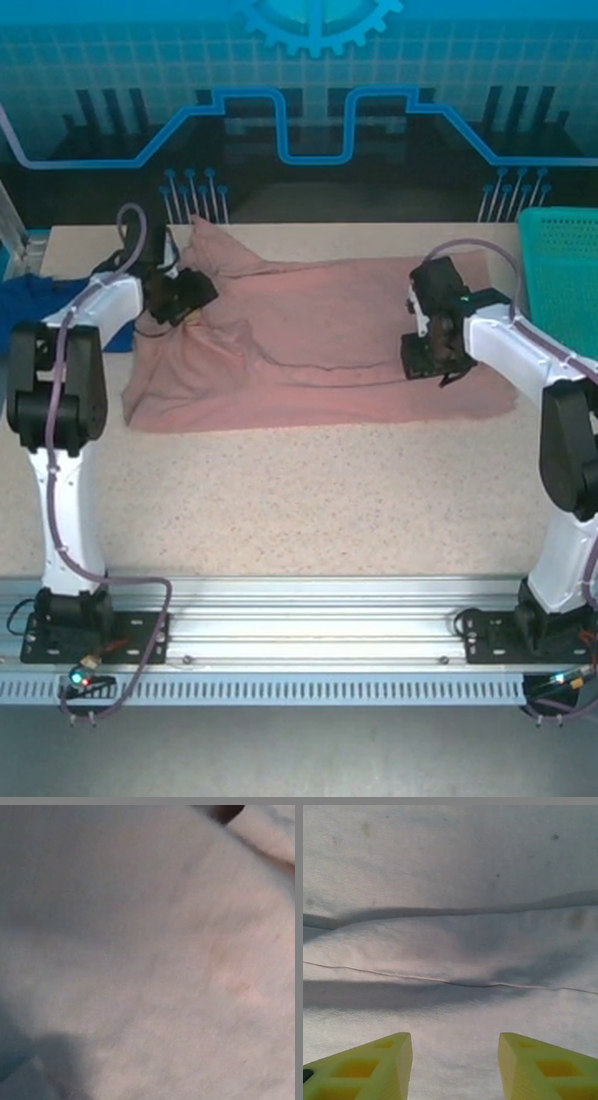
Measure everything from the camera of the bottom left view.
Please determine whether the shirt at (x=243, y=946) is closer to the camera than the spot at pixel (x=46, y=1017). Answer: No.
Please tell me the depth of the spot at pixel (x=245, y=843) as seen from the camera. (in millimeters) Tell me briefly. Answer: The spot at pixel (x=245, y=843) has a depth from the camera of 155 mm.
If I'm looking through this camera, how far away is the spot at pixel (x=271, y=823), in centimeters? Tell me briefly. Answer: Relative to the camera, the spot at pixel (x=271, y=823) sits at a depth of 16.0 cm.
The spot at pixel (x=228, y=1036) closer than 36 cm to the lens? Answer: Yes.
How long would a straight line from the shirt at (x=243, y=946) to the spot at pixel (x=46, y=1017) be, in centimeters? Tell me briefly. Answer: From the shirt at (x=243, y=946) to the spot at pixel (x=46, y=1017) it is 7.1 cm.
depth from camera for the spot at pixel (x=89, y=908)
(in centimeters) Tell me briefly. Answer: The spot at pixel (x=89, y=908) appears at a camera distance of 12.7 cm.
